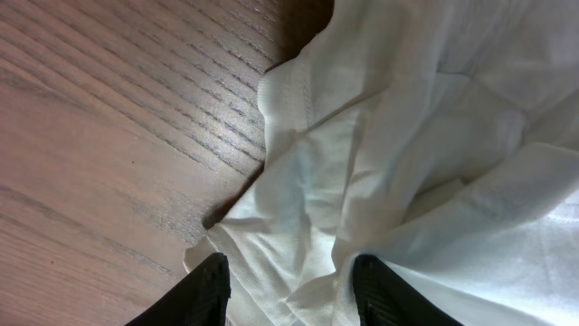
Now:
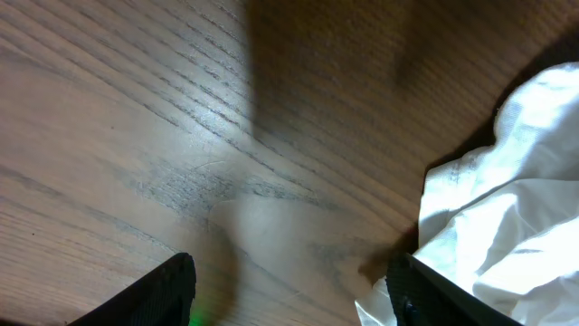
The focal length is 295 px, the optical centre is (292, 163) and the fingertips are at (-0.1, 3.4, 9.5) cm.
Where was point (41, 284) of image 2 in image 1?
[57, 310]
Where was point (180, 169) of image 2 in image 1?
[200, 206]
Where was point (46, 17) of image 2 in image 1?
[71, 53]
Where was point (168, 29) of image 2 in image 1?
[193, 65]
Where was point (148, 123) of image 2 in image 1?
[170, 159]
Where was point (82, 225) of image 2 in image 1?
[101, 255]
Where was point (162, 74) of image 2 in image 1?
[185, 110]
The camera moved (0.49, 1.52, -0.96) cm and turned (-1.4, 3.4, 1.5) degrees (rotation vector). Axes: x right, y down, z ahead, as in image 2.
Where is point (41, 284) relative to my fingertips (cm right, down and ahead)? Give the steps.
In image 1: (57, 310)
Lens distortion: small
With the camera's turn undone = (57, 310) rotated by (1.4, -3.4, -1.5) degrees = (34, 315)
Disparity in y = 315 - 284 = 31 px
Pixels from centre = 315 - 163 = 152 px
Depth = (focal length * move down - pixels from centre * move ahead) / disparity = (295 * 1.52 - 152 * (-0.96)) / 31 = (448.4 - (-145.92)) / 31 = 594.32 / 31 = 19.2 cm
Right of the camera: about -16.6 cm
Down from the camera: about 8.0 cm
Offset = (right, down, depth) - fingertips = (-16.6, 8.0, 19.2) - (-0.1, 3.4, 9.5) = (-16.5, 4.6, 9.7) cm
Would the fingertips close on that exact spot? no
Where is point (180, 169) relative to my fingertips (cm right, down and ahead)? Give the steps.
In image 1: (200, 206)
Lens distortion: small
With the camera's turn undone = (200, 206) rotated by (1.4, -3.4, -1.5) degrees = (182, 202)
Disparity in y = 202 - 169 = 33 px
Pixels from centre = 202 - 163 = 39 px
Depth = (focal length * move down - pixels from centre * move ahead) / disparity = (295 * 1.52 - 39 * (-0.96)) / 33 = (448.4 - (-37.44)) / 33 = 485.84 / 33 = 14.7 cm
Right of the camera = (x - centre x) * depth / focal length = (180 - 292) * 14.7 / 295 = -5.6 cm
Down from the camera = (y - centre y) * depth / focal length = (169 - 163) * 14.7 / 295 = 0.3 cm
Offset = (right, down, depth) - fingertips = (-5.6, 0.3, 14.7) - (-0.1, 3.4, 9.5) = (-5.5, -3.1, 5.2) cm
Would the fingertips close on that exact spot? no
